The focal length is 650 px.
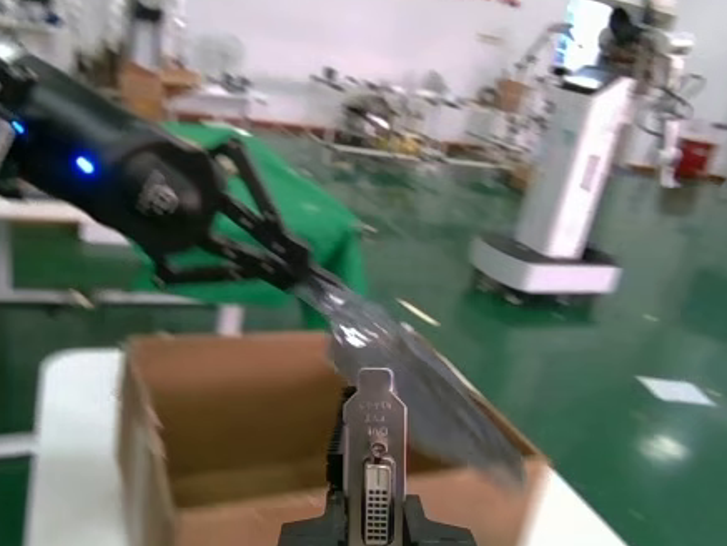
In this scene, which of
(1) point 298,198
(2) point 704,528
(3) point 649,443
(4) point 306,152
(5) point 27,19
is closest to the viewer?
(1) point 298,198

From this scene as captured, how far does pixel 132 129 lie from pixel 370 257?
11.075 ft

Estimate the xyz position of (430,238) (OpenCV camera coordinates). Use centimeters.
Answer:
(43.5, -22.5, 432.6)

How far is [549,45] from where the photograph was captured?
664.8cm

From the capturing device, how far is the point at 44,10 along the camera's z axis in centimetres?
486.9

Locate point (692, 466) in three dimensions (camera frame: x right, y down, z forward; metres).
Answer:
(1.134, 0.669, 2.277)

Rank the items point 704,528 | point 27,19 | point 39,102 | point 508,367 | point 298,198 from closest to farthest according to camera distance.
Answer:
point 39,102 → point 298,198 → point 704,528 → point 508,367 → point 27,19

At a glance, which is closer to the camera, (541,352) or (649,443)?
(649,443)

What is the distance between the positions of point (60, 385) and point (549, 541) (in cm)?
59.5

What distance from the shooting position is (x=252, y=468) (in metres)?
0.703

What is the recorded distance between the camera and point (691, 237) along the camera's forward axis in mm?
5551

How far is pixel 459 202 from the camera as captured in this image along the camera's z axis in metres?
5.341

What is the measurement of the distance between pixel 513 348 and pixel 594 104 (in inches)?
47.34

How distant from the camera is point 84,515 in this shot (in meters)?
0.599

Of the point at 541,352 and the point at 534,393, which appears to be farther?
the point at 541,352

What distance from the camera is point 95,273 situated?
110.22 inches

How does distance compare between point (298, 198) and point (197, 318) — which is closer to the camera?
point (298, 198)

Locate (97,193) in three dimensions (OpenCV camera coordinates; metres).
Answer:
(-0.164, -0.049, 0.395)

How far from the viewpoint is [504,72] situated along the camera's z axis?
260.47 inches

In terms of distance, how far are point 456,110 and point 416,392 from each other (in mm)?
6417

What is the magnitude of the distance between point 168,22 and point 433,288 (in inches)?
141.40

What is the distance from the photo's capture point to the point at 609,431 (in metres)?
2.394

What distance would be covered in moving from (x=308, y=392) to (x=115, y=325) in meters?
1.917
